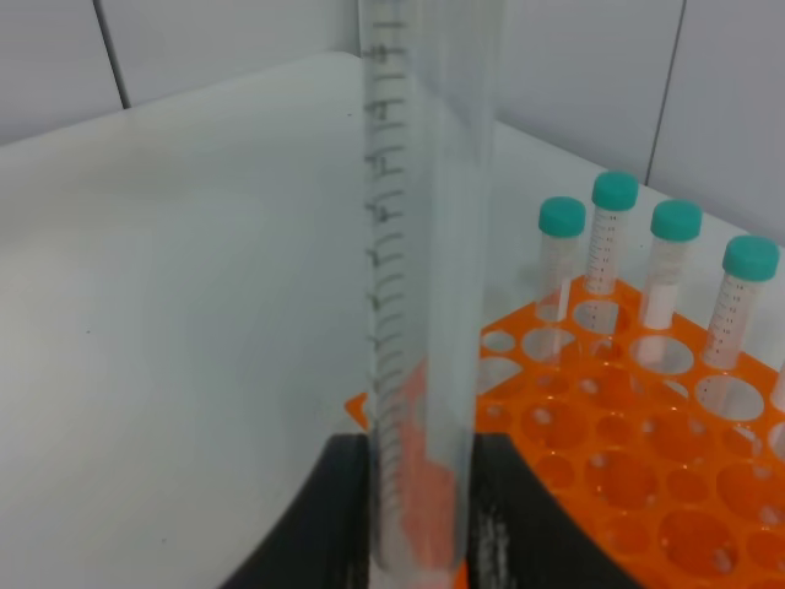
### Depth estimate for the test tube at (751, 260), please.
29.9 cm.

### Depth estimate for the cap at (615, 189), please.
34.5 cm.

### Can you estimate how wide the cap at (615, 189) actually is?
2.0 cm.

